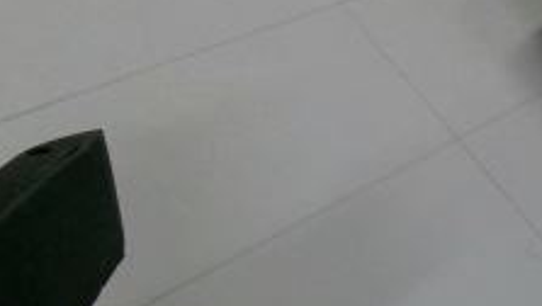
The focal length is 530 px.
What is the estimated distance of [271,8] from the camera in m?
0.26

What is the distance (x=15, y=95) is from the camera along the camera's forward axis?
224mm

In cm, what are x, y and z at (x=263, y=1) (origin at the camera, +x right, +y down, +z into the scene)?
(-0.2, -7.2, 26.4)

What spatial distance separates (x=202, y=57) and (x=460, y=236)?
5.29 inches

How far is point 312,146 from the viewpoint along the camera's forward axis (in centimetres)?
21.8

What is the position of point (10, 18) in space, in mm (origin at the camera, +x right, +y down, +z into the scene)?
(-110, -57, 247)

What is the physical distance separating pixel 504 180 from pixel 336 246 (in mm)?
80

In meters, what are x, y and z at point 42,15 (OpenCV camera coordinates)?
(-0.098, -0.059, 0.249)

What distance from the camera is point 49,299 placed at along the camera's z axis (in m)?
0.07

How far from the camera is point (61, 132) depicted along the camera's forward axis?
0.22 m

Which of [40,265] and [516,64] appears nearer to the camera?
[40,265]

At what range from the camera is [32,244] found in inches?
2.76

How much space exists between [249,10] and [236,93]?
51 millimetres

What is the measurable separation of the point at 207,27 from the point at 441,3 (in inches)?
4.72

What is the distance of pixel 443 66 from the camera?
0.810ft

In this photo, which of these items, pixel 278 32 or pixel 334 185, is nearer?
pixel 334 185

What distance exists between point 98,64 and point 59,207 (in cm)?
17.1

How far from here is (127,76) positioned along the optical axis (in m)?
0.23

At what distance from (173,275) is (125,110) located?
75mm

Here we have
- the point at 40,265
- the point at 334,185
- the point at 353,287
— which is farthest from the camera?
the point at 334,185

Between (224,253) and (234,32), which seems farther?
(234,32)

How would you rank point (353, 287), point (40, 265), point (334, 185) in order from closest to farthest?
point (40, 265)
point (353, 287)
point (334, 185)

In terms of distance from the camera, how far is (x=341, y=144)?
21.9 centimetres
